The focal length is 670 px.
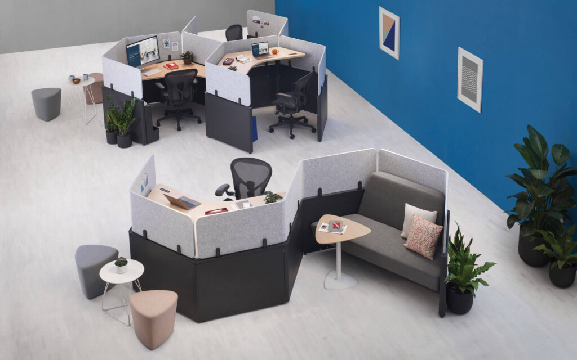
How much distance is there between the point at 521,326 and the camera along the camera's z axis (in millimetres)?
5668

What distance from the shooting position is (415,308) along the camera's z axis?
233 inches

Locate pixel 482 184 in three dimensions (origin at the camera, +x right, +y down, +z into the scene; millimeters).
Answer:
(2216, 55, 7617)

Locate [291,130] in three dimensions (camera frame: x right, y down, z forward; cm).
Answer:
(3, -68, 915)

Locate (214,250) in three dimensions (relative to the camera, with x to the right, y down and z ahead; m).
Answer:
(-0.62, 0.59, 5.59)

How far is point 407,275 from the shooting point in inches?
234

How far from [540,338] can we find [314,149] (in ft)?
13.6

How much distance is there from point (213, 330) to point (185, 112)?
4735 millimetres

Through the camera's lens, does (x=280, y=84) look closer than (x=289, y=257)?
No

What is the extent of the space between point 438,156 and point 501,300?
2.89m

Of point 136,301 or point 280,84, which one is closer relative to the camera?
point 136,301

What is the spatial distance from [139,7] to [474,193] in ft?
26.4

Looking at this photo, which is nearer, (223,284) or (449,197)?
(223,284)

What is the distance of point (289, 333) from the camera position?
563 centimetres

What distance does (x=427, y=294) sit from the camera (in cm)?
609

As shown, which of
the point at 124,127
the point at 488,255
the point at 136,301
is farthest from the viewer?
the point at 124,127

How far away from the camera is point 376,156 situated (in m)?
6.68

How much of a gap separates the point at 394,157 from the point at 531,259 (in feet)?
5.30

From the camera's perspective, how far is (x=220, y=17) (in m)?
13.5

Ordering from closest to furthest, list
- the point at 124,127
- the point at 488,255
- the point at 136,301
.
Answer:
the point at 136,301 < the point at 488,255 < the point at 124,127

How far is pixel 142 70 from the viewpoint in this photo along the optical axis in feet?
30.8

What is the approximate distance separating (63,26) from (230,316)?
28.7 feet

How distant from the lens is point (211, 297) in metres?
5.73
